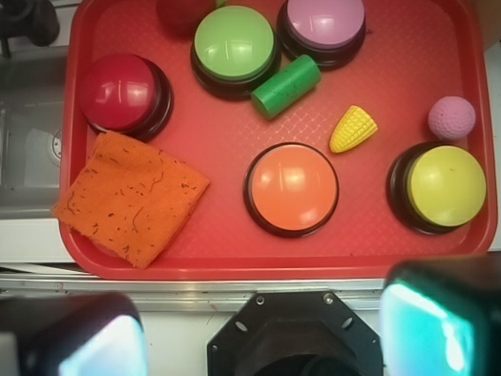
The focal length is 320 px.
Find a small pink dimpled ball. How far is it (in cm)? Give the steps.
Location: (452, 117)
Edges: (427, 119), (475, 119)
Size in the image = 475 - 427 = 48 px
Actual size ≈ 4.2 cm
Distance = focal length * actual size / size in the image = 320 * 4.2 / 48 = 28.0 cm
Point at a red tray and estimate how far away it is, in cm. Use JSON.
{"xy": [216, 253], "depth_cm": 30.7}
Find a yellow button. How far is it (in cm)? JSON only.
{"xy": [444, 186], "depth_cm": 26.8}
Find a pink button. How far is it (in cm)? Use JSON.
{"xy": [326, 12], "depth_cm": 27.6}
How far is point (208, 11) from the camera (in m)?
0.299
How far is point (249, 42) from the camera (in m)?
0.278
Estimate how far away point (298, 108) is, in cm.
31.0
